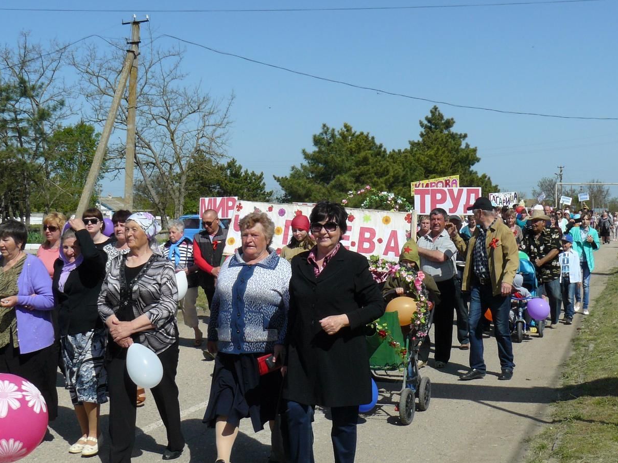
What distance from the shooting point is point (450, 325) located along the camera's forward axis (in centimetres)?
989

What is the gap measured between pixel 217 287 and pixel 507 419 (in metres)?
3.34

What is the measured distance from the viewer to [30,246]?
45.9 meters

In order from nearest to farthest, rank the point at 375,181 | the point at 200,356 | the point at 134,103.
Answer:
the point at 200,356
the point at 134,103
the point at 375,181

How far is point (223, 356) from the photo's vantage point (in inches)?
223

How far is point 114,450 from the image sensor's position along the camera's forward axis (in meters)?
5.68

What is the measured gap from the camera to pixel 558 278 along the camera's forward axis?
504 inches

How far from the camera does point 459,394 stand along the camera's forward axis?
27.6 ft

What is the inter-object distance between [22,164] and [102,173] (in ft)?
19.3

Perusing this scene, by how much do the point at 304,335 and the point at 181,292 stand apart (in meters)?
3.70

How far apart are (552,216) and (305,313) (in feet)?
55.0

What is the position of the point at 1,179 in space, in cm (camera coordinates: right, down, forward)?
(-1949, -332, 5097)

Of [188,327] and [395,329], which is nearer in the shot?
[395,329]

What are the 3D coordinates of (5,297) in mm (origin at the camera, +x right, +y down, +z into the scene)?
(-2468, 537, 6574)

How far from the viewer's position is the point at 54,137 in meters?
52.2

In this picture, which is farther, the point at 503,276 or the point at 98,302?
the point at 503,276

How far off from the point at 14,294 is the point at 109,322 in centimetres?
137

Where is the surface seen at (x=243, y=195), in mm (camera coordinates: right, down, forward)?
(-5087, -2824, 61925)

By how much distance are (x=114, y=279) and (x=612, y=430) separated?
397 cm

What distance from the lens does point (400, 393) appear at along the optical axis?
7373 millimetres

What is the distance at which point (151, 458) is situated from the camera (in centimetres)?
624

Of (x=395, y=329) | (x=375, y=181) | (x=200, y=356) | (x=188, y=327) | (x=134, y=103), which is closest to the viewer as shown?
(x=395, y=329)

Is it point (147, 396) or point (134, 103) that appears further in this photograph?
point (134, 103)
